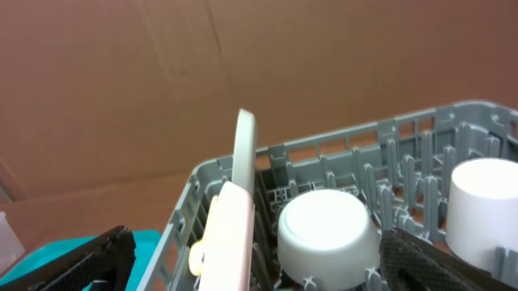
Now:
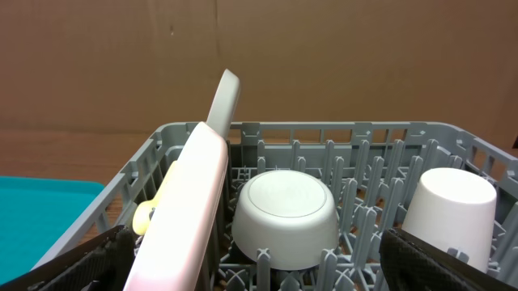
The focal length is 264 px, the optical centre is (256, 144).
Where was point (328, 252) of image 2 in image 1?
[370, 272]
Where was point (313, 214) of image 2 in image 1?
[349, 234]
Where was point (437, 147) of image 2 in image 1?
[472, 128]
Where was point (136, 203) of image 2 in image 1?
[188, 246]
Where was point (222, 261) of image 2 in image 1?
[275, 288]
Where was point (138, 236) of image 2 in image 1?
[196, 277]
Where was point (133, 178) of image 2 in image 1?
[181, 224]
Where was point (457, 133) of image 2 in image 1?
[490, 110]
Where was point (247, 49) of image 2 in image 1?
[257, 74]
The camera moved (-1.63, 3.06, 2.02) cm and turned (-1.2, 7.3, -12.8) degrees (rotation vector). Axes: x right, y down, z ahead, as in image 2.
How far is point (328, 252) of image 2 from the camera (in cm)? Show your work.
In image 1: (370, 272)
Lens distortion: small
Without the rotation = (370, 272) rotated by (1.2, -7.3, 12.8) degrees = (303, 278)
Parallax in y = 278 − 252 = 26 px
Pixels from centre = 278 − 144 = 134 px
Depth = (focal length × move down − pixels from centre × move ahead) ÷ parallax = (264 × 3.06 − 134 × 2.02) ÷ 26 = (807.84 − 270.68) ÷ 26 = 537.16 ÷ 26 = 20.7 cm
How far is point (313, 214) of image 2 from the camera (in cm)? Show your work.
In image 1: (349, 234)
Lens distortion: small
Without the rotation = (349, 234) rotated by (1.2, -7.3, 12.8) degrees = (292, 239)
Parallax in y = 239 − 214 = 25 px
Pixels from centre = 239 − 144 = 95 px
Depth = (focal length × move down − pixels from centre × move ahead) ÷ parallax = (264 × 3.06 − 95 × 2.02) ÷ 25 = (807.84 − 191.9) ÷ 25 = 615.94 ÷ 25 = 24.6 cm
